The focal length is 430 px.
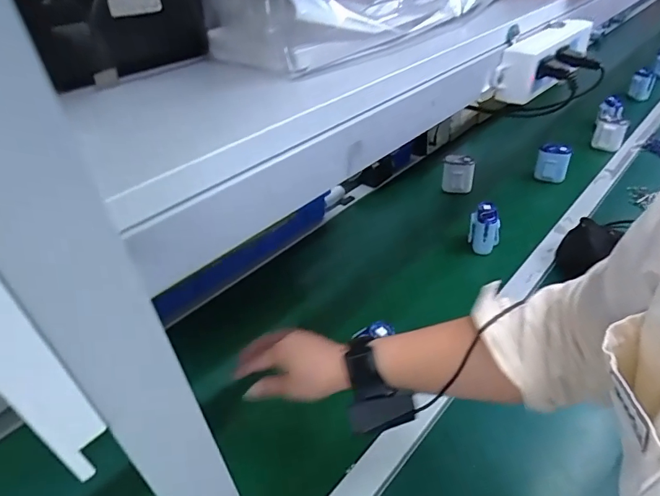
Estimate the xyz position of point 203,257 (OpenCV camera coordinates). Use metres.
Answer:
(-0.071, 0.005, 0.243)

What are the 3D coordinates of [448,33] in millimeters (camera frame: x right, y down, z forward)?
(110, -198, 402)

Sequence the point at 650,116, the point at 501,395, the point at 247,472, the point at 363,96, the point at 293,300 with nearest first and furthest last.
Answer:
the point at 363,96, the point at 501,395, the point at 247,472, the point at 293,300, the point at 650,116

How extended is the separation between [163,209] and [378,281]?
0.644 m

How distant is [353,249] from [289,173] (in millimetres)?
865

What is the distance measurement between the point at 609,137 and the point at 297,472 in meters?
1.126

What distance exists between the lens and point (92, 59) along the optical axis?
1.054 feet

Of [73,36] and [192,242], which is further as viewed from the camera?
[73,36]

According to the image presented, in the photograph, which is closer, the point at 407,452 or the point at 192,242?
the point at 192,242

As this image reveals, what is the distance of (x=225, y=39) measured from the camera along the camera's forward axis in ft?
1.176

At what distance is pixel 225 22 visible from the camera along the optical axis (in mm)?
363

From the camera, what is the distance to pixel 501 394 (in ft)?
1.410

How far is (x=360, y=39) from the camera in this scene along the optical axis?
0.335 metres

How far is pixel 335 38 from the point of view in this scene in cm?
32.0

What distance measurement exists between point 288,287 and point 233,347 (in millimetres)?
150

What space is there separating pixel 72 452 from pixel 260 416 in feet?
1.540

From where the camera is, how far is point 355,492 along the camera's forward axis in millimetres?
517

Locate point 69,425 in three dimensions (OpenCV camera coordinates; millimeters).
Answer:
(-104, 71, 174)

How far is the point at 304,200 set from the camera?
0.940 ft

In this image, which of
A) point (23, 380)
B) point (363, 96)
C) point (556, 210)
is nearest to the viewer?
point (23, 380)

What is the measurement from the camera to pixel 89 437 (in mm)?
182

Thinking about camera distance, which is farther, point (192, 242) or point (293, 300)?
point (293, 300)

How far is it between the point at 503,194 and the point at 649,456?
1025 millimetres
